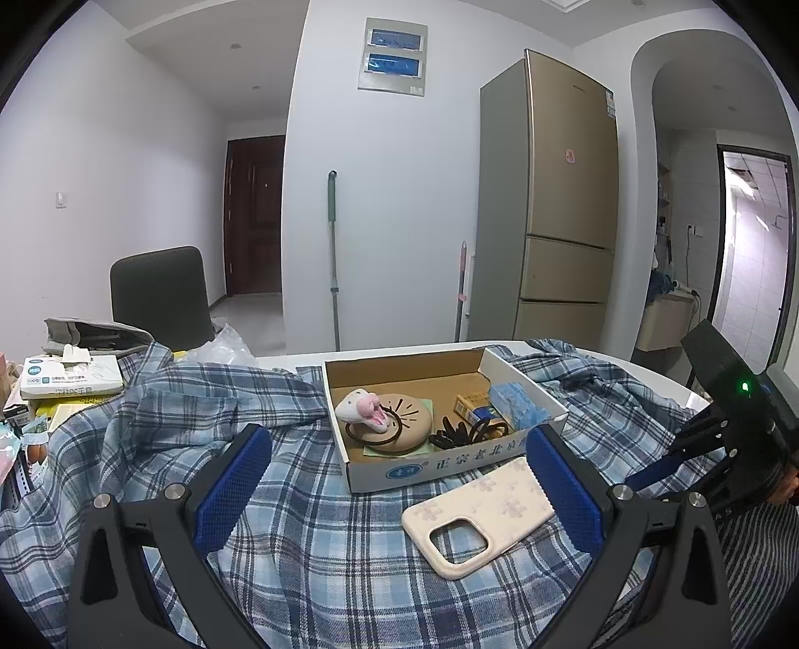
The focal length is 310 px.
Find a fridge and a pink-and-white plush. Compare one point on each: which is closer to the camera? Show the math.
Fridge: at (548, 203), depth ~ 97.7 cm
Pink-and-white plush: at (359, 406), depth ~ 27.7 cm
Depths: 27.7 < 97.7
Closer: pink-and-white plush
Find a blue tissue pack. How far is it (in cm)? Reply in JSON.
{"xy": [509, 397], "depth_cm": 31.0}
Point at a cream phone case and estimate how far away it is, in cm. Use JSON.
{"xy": [506, 503], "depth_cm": 21.5}
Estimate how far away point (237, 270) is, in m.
3.619
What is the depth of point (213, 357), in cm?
34.0
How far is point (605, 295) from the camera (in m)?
1.185
